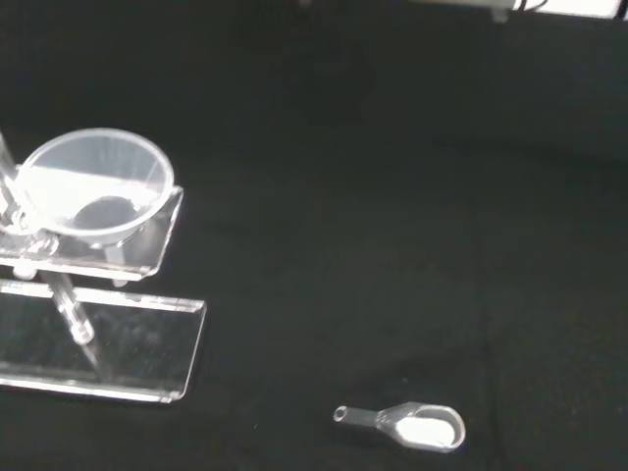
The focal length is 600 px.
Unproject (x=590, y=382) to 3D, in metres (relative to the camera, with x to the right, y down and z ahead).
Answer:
(0.245, 0.131, 0.542)

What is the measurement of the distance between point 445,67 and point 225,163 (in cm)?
34.9

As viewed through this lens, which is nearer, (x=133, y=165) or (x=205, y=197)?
(x=133, y=165)

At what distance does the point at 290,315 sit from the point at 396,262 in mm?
126

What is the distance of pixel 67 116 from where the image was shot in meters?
0.72

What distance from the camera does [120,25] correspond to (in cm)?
84.5

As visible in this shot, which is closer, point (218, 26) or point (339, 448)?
point (339, 448)

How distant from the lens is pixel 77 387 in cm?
50.7

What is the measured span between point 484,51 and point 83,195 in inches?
25.45

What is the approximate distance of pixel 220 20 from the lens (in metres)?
0.87

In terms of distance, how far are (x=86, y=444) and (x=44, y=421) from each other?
0.04 metres

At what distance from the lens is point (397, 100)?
0.78m

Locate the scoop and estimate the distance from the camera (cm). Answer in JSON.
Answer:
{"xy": [407, 425], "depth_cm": 49.1}

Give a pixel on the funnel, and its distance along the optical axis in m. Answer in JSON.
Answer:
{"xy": [94, 185], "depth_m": 0.404}

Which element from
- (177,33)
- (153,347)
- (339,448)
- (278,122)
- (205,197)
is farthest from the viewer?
(177,33)

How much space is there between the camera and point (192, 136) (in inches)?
28.11

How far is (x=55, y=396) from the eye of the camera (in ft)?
1.65

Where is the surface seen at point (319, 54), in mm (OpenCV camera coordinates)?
(3, -252, 831)

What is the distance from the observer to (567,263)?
62.6cm
